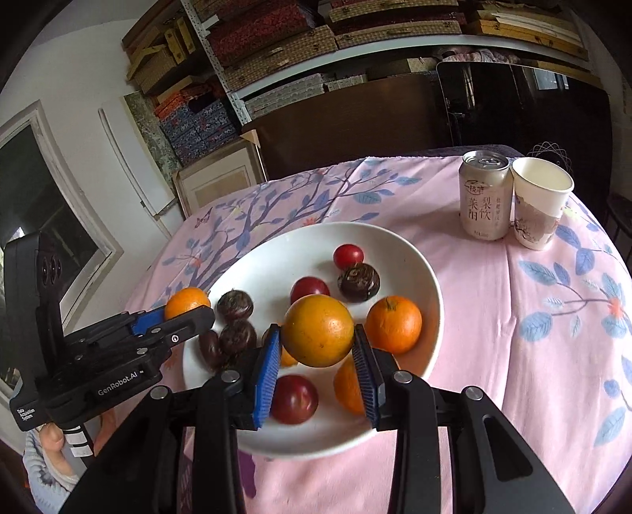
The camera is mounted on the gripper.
1. Can you see whether the yellow-orange fruit or the plate is farther from the camera?
(A) the yellow-orange fruit (B) the plate
(B)
2. Teleop here, how wide is the yellow-orange fruit so I can set the jaws?
(A) 0.01 m (B) 0.02 m (C) 0.03 m
(C)
3. I'd like the distance from the camera to the drink can.
(A) 0.10 m (B) 0.69 m (C) 0.20 m (D) 0.37 m
(C)
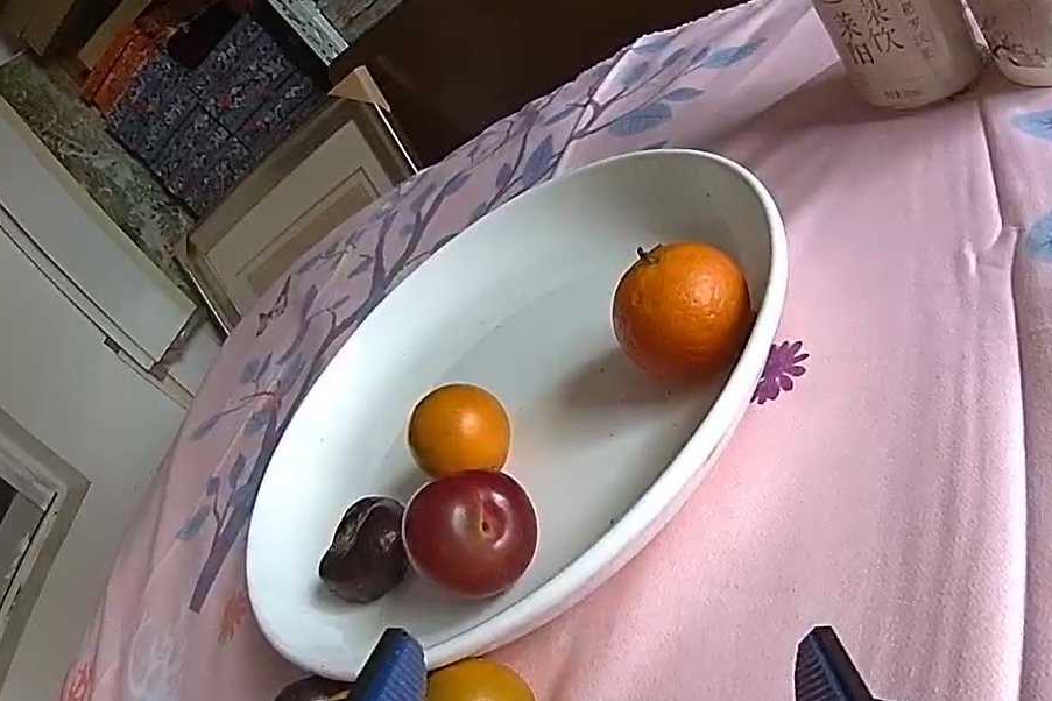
4. Can you see whether the red plum or the yellow-orange fruit is farther from the camera?
(A) the yellow-orange fruit (B) the red plum
(A)
5. I'd like the distance from the camera to the drink can.
(A) 0.11 m (B) 0.48 m (C) 0.99 m (D) 0.23 m
(D)
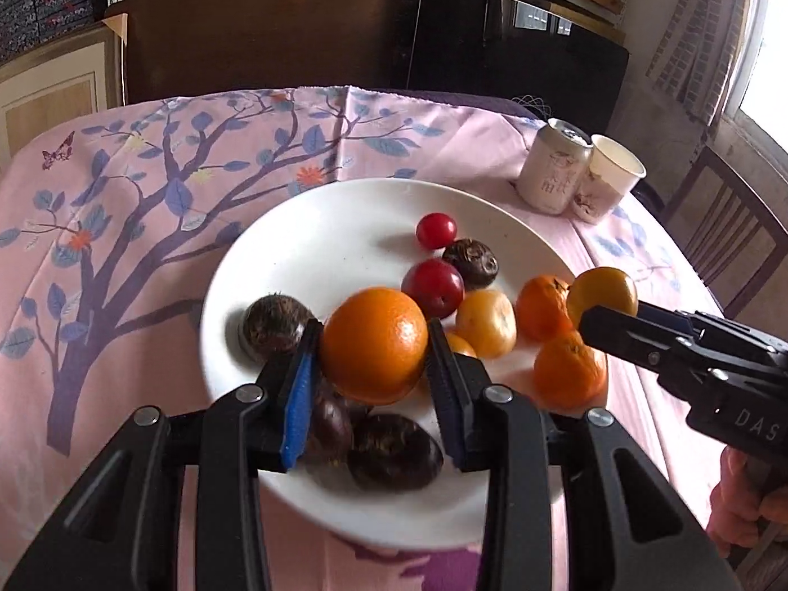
6. I'd like the distance from the camera to the small red tomato.
(A) 0.40 m (B) 0.16 m (C) 0.25 m
(C)
